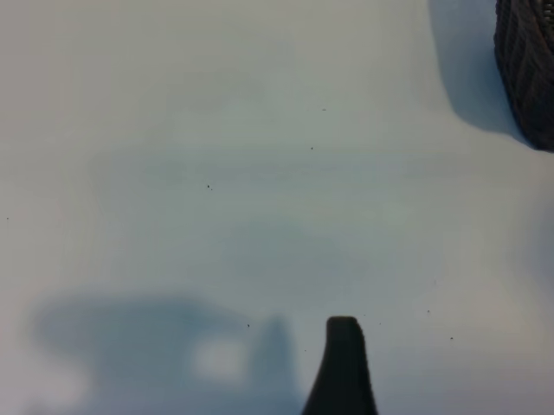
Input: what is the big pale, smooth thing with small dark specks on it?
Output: it's a flat surface, probably a tabletop.
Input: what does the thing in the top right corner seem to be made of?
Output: it looks like dark woven wicker or a similar woven material.
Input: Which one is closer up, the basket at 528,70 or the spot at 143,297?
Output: the spot at 143,297
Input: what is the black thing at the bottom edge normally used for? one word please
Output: gripping
